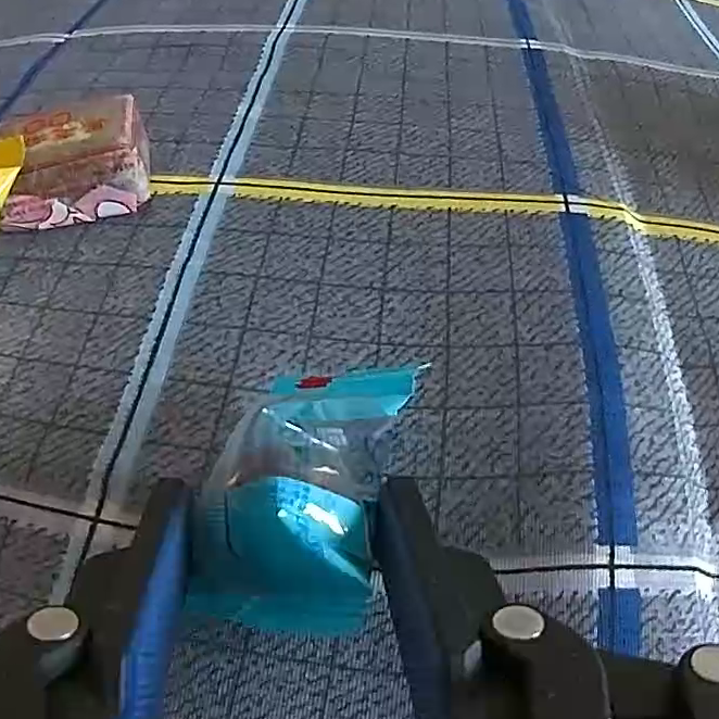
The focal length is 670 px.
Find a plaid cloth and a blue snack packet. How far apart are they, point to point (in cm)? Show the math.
Plaid cloth: at (532, 154), depth ≈ 19.9 cm
Blue snack packet: at (279, 537), depth ≈ 9.8 cm
Offset in the image plane ≈ 11.8 cm
Depth offset = 19.9 − 9.8 = 10.1 cm
Distance = √(offset in the image plane² + depth offset²) = √(11.8² + 10.1²) = 15.5 cm
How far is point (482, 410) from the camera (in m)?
0.139
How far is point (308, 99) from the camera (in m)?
0.227
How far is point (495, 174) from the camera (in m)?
0.193
